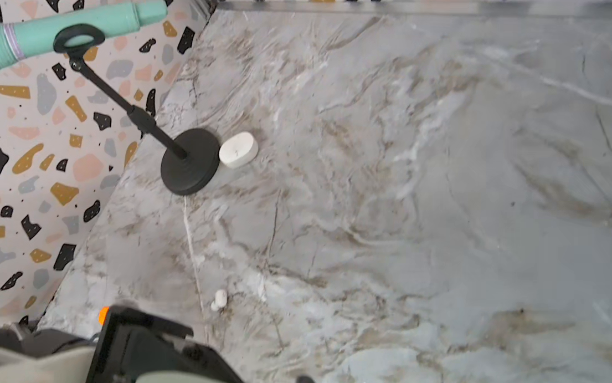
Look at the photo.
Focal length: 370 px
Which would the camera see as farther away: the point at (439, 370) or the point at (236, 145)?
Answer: The point at (236, 145)
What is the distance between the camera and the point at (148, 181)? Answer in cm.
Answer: Roughly 62.3 centimeters
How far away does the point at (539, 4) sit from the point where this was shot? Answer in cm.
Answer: Roughly 53.0 centimeters
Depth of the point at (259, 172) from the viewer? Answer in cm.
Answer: Roughly 55.3 centimeters
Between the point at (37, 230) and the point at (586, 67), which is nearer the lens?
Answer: The point at (586, 67)
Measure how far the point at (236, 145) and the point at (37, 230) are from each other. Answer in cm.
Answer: Roughly 41.8 centimeters
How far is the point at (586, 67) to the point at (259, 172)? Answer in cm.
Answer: Roughly 37.3 centimeters
